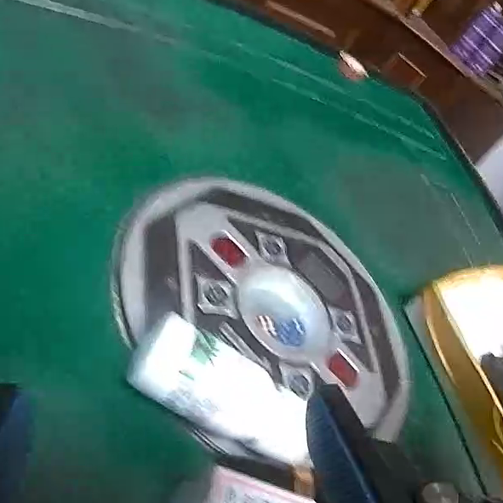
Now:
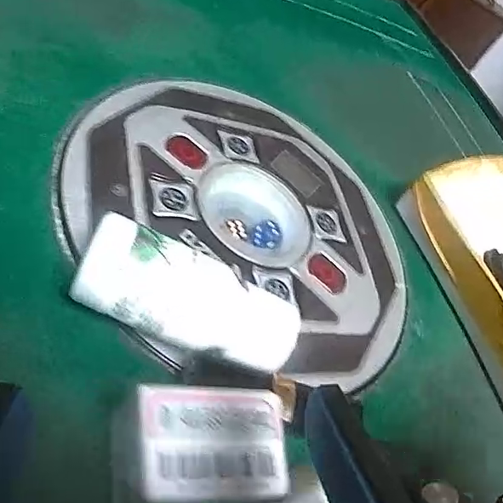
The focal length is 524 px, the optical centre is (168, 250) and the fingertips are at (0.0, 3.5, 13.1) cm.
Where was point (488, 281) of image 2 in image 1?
[483, 383]
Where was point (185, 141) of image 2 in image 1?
[228, 240]
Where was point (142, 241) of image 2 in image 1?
[199, 347]
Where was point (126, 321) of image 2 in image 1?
[177, 410]
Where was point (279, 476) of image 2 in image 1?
out of view
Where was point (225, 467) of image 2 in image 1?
out of view
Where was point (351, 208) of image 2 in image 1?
[365, 309]
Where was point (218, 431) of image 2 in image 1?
out of view
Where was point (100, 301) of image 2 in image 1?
[156, 390]
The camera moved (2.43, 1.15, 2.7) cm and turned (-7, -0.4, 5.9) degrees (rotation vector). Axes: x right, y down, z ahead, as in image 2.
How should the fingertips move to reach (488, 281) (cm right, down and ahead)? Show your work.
Same point in image 1: (483, 383)
Lens distortion: too large to triangulate
Estimated depth ≈ 26.0 cm
Right of the camera ≈ 18.4 cm
Down from the camera ≈ 1.8 cm
From the fingertips = (right, down, depth) - fingertips = (18.4, 1.8, 26.0) - (0.0, 3.5, 13.1) = (18.4, -1.7, 12.9) cm
Would the fingertips close on that exact spot? no
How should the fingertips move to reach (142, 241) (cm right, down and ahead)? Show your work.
Same point in image 1: (199, 347)
Lens distortion: small
Corrected for the turn = (199, 347) rotated by (7, 0.4, -5.9) degrees = (209, 278)
Shift in x = 209 - 142 = 67 px
Pixels from centre = 209 - 168 = 41 px
Depth = (focal length · move right - pixels from centre · move ahead) / shift = (524 · 2.43 - 41 · 2.7) / 67 = (1273.32 - 110.7) / 67 = 1162.62 / 67 = 17.4 cm
Right of the camera = (x - centre x) · depth / focal length = (142 - 168) · 17.4 / 524 = -0.9 cm
Down from the camera = (y - centre y) · depth / focal length = (241 - 250) · 17.4 / 524 = -0.3 cm
From the fingertips = (right, down, depth) - fingertips = (-0.9, -0.3, 17.4) - (0.0, 3.5, 13.1) = (-0.9, -3.8, 4.3) cm
Would the fingertips close on that exact spot? no
